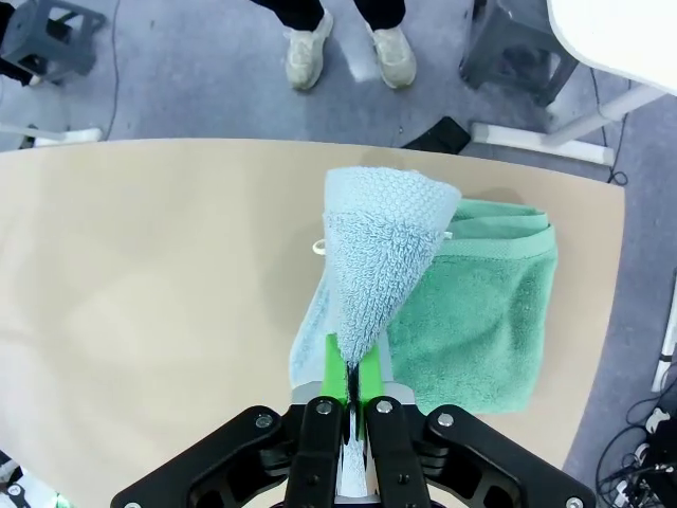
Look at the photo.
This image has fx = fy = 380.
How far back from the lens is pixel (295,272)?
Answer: 0.353 m.
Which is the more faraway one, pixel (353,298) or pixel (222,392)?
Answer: Pixel (222,392).
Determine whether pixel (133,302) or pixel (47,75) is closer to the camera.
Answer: Pixel (133,302).
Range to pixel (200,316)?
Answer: 0.374 m.
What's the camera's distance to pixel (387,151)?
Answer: 0.330 m.
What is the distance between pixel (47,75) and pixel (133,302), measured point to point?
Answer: 1.869 m.
